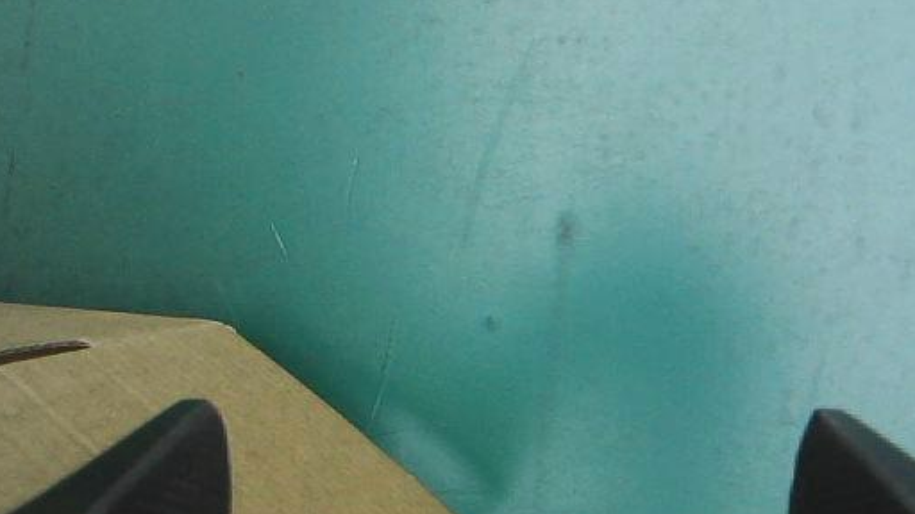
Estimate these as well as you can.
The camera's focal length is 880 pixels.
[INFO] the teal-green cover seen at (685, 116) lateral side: right
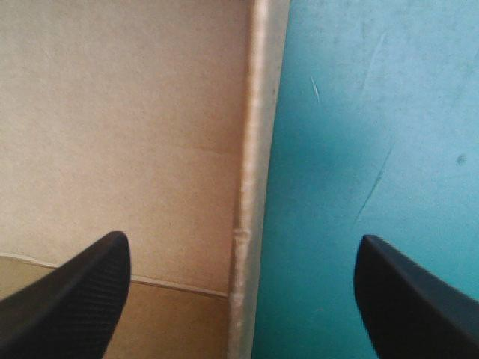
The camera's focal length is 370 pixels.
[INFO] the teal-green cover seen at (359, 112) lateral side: right
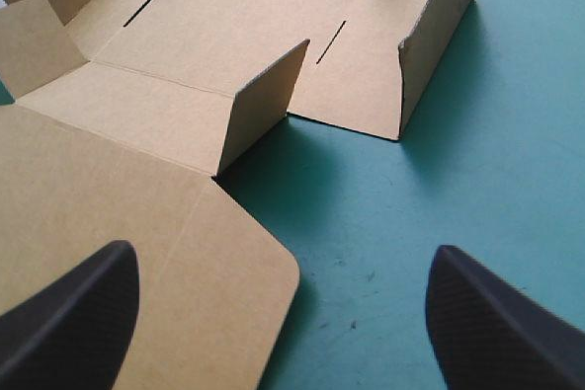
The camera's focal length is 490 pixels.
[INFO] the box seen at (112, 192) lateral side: left
